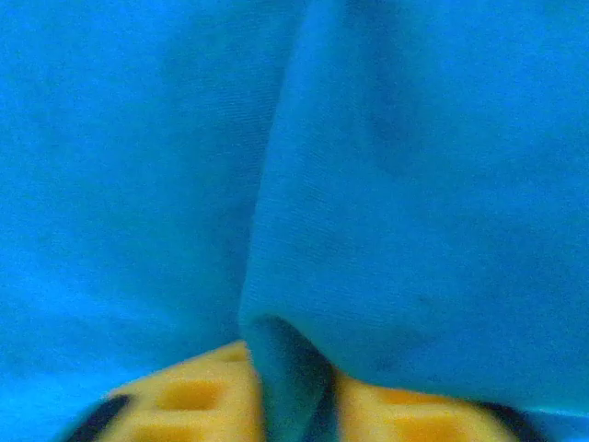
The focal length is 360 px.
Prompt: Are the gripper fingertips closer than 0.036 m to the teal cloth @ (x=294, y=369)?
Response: yes

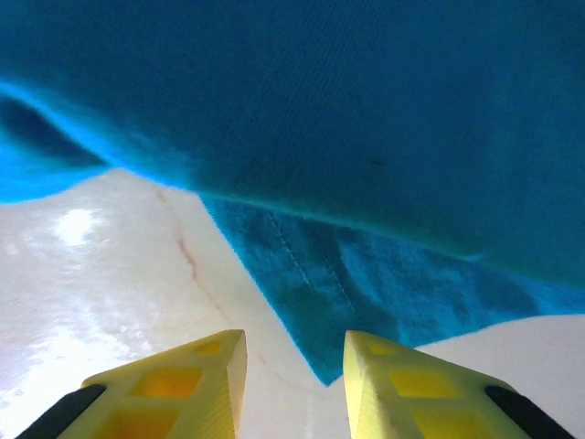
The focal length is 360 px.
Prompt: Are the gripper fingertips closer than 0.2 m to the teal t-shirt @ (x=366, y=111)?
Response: yes

